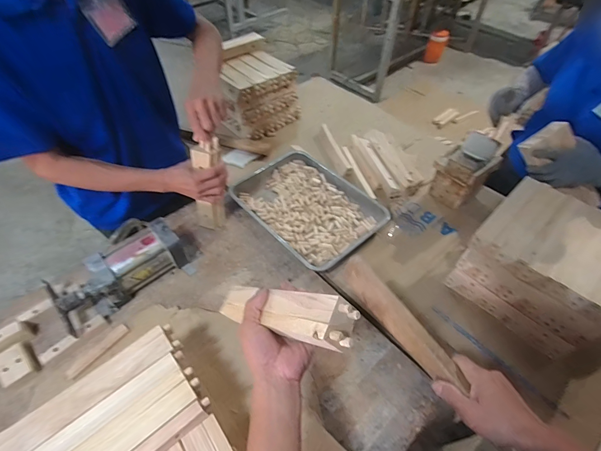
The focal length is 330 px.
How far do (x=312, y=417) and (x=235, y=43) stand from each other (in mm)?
1201

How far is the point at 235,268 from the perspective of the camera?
814 millimetres

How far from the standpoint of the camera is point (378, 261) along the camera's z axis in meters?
0.839

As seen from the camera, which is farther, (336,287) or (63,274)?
(63,274)

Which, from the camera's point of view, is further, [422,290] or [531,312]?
[422,290]

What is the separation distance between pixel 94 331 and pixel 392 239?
0.726 m

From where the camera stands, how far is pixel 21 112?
60.2 cm

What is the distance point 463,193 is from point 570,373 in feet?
1.514

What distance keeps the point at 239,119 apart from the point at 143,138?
36.9cm

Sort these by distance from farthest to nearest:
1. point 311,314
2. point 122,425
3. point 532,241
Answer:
point 532,241, point 122,425, point 311,314

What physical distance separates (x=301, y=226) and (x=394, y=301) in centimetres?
38.0

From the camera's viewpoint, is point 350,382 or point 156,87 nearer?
point 350,382

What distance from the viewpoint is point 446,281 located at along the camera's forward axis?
0.795 meters

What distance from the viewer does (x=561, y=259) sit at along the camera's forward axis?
0.618 m

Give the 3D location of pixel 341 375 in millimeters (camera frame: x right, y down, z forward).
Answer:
(82, 300, 656)

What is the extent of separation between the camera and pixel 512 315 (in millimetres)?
698

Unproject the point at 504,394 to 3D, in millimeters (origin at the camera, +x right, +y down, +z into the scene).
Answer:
(284, 235, 457)

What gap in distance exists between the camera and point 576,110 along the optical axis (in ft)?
2.499

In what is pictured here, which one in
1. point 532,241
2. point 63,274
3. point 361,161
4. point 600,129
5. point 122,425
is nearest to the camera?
point 122,425

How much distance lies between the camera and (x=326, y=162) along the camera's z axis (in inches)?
42.91

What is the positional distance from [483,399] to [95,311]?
766 mm

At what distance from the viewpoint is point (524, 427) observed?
0.421 m

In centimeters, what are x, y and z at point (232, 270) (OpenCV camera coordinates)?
(-16.7, 11.0, 81.0)
